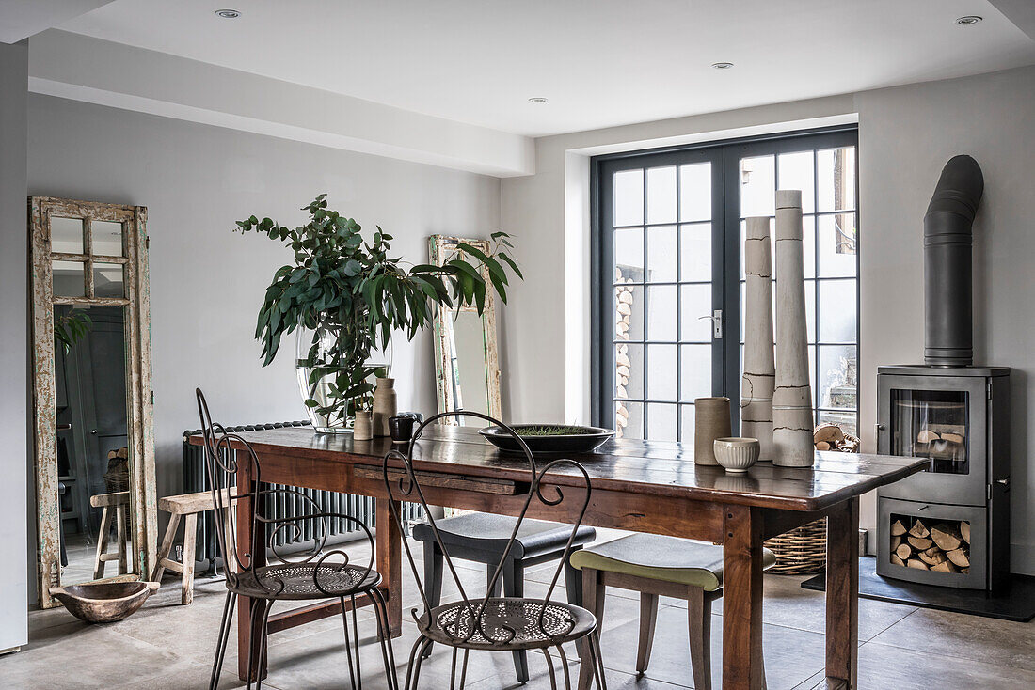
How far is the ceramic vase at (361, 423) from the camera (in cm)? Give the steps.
Endpoints: (363, 410), (363, 440)
Actual size ≈ 10.7 cm
Size in the image = 440 − 410 = 30 px
Focal length ≈ 940 px
Depth = focal length × actual size / size in the image = 940 × 10.7 / 30 = 335.3 cm
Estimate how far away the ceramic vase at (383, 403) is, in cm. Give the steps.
Endpoints: (383, 377), (385, 436)
Actual size ≈ 21.5 cm
Size in the image = √((385 − 383)² + (436 − 377)²) = 59 px
Depth = focal length × actual size / size in the image = 940 × 21.5 / 59 = 342.5 cm
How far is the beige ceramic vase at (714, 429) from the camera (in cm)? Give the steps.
Endpoints: (713, 396), (713, 465)
Actual size ≈ 19.3 cm
Size in the image = 465 − 396 = 69 px
Depth = focal length × actual size / size in the image = 940 × 19.3 / 69 = 262.9 cm
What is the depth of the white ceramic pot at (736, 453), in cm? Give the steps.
Endpoints: (713, 451), (760, 451)
Actual size ≈ 12.2 cm
Size in the image = 760 − 713 = 47 px
Depth = focal length × actual size / size in the image = 940 × 12.2 / 47 = 244.0 cm
